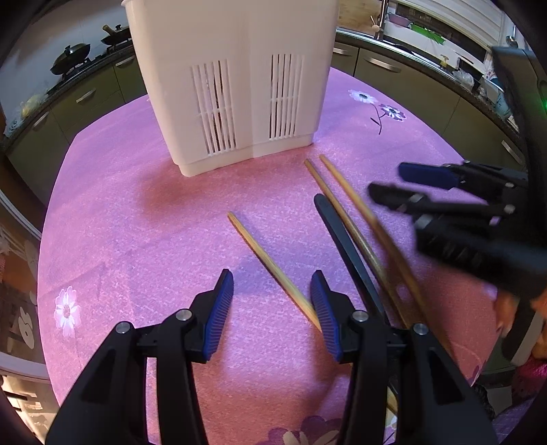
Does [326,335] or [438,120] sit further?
[438,120]

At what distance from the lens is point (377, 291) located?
0.123m

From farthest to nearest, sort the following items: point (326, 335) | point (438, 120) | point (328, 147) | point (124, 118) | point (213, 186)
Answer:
1. point (438, 120)
2. point (124, 118)
3. point (328, 147)
4. point (213, 186)
5. point (326, 335)

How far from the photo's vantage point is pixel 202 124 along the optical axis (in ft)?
0.438

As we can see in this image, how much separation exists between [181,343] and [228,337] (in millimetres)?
53

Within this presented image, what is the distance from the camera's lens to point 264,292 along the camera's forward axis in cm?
12.3

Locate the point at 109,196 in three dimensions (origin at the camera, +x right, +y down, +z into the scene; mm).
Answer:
(-159, -27, 161)

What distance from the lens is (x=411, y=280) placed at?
0.125 m

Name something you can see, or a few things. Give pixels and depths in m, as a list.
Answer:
- pink table mat (136,222): 0.146 m
- white slotted utensil holder (236,82): 0.115 m
- black utensil handle (345,240): 0.139 m

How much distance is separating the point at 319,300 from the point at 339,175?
4.64 inches

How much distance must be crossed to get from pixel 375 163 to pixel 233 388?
222 mm

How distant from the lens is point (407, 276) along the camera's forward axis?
12.7cm

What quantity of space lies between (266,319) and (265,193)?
0.304 feet

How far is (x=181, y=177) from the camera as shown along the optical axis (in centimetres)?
17.2

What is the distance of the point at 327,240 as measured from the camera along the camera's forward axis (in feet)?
0.469

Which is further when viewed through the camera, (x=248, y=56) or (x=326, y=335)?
(x=248, y=56)

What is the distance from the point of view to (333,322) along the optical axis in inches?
2.95

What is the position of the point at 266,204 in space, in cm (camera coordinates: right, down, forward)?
(-0.4, -1.5, 15.7)
